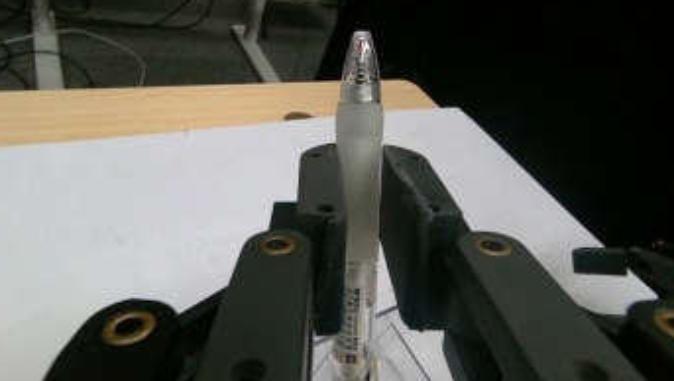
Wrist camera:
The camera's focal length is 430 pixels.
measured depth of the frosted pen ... 4 in
